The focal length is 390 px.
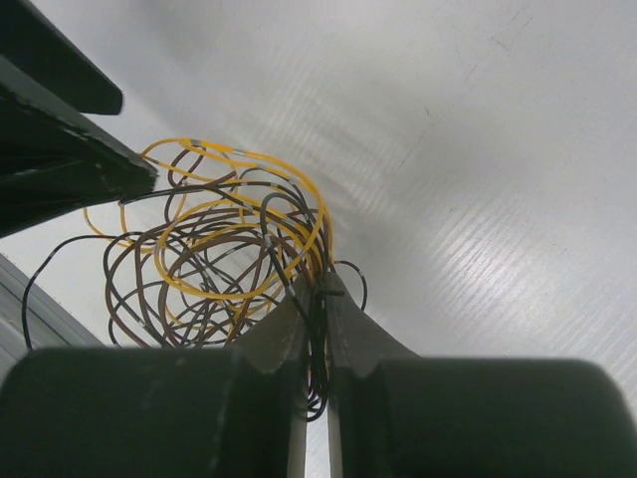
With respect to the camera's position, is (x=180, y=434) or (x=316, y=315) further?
(x=316, y=315)

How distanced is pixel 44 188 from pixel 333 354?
0.12 meters

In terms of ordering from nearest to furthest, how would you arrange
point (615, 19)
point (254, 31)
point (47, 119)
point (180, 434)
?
point (180, 434) < point (47, 119) < point (615, 19) < point (254, 31)

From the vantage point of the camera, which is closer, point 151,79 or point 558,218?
point 558,218

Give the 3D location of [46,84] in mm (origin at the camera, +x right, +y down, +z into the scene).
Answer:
(-115, -67, 161)

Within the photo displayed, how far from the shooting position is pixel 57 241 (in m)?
0.25

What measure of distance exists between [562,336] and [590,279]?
1.17 inches

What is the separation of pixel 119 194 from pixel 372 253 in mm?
120

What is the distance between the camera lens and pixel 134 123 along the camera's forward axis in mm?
226

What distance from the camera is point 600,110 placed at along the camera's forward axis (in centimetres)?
17.2

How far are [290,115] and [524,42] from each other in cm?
11.6

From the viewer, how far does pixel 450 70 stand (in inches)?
7.28

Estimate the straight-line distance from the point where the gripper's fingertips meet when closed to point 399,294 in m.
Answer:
0.07

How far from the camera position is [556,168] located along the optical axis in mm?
178

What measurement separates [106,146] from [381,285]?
0.452ft

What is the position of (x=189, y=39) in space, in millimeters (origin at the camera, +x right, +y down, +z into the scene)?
(-72, -114, 214)

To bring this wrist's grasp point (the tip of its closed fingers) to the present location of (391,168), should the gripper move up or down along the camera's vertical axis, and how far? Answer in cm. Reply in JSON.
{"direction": "up", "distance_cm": 5.5}

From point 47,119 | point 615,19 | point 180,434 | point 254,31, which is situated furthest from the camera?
point 254,31

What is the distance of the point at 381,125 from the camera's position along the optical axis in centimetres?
19.5

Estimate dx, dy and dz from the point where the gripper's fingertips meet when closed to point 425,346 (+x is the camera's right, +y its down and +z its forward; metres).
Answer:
(0.056, 0.035, 0.050)

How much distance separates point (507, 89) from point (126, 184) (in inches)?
6.81

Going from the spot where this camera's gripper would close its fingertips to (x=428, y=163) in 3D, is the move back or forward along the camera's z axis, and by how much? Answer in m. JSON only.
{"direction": "forward", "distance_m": 0.042}

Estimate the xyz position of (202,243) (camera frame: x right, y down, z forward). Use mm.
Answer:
(-60, 0, 198)

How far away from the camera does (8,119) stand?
10.7 cm

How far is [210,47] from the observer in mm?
211

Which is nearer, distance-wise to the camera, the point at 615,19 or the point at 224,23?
the point at 615,19

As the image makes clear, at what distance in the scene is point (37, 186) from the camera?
128 mm
